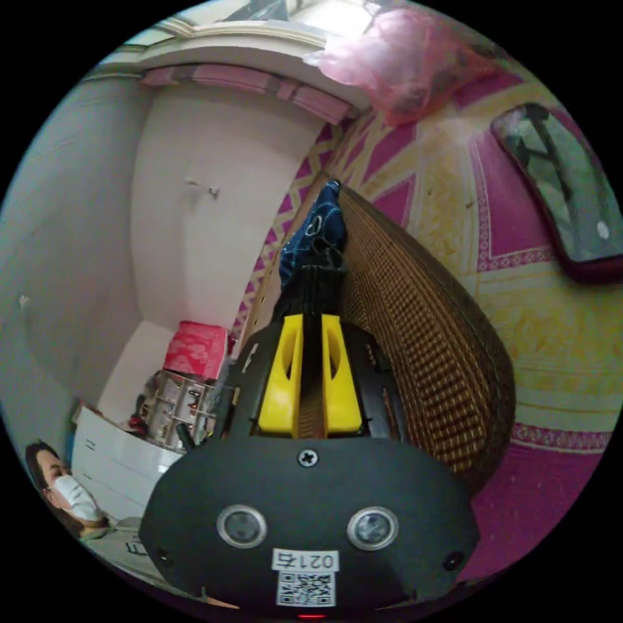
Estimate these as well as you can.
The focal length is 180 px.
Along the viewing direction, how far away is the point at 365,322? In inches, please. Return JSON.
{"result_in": 9.4}
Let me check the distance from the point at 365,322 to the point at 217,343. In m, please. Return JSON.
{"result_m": 3.580}
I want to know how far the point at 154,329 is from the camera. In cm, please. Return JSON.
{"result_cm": 316.4}
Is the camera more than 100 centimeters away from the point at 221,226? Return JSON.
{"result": true}
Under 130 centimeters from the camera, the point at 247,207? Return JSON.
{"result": false}
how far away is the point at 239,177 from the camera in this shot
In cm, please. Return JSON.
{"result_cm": 164.5}
